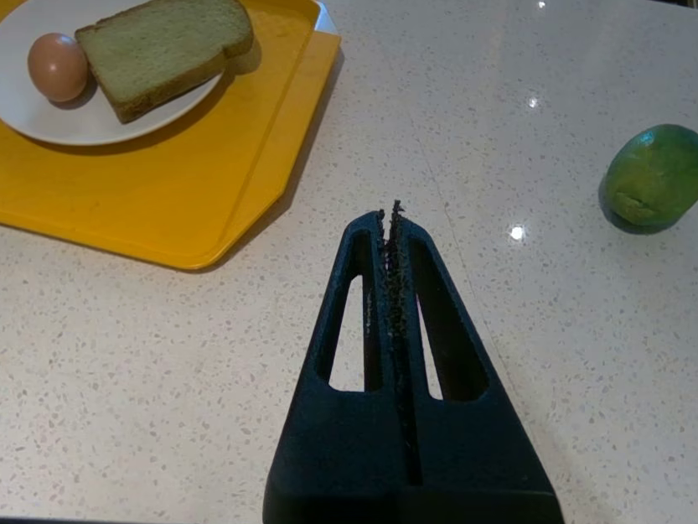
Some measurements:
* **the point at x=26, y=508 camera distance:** 280 millimetres.
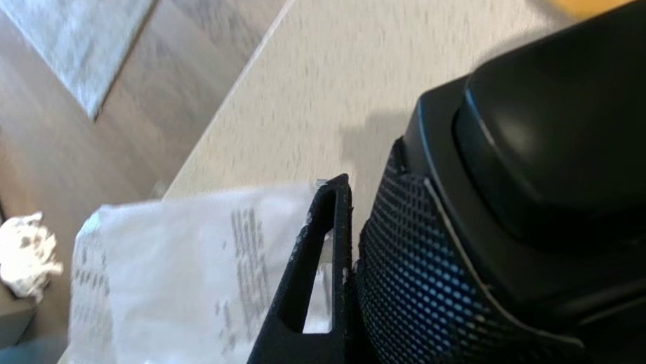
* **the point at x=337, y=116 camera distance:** 400 millimetres.
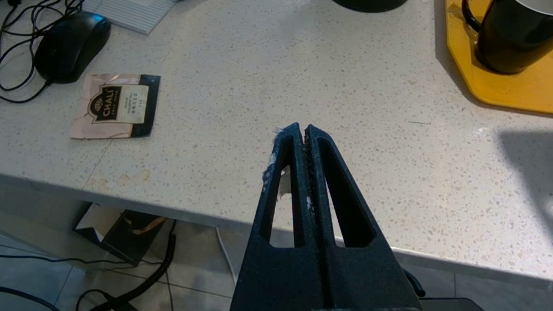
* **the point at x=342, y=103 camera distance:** 424 millimetres.
